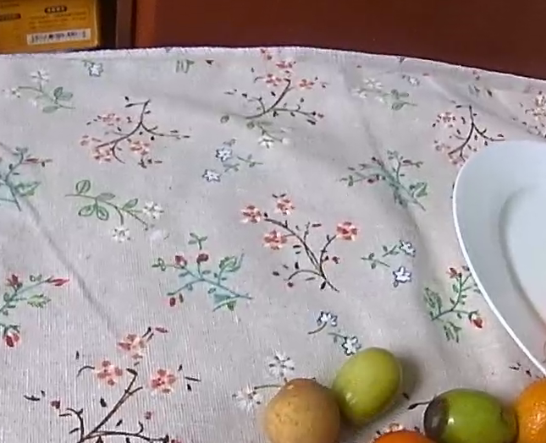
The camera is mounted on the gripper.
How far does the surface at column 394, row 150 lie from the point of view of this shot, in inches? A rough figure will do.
14 inches
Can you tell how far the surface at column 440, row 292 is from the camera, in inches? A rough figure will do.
11 inches
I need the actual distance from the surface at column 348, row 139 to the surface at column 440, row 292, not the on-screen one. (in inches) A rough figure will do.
4 inches
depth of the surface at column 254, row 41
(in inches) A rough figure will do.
15 inches
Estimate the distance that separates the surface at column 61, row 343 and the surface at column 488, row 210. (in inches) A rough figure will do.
9 inches
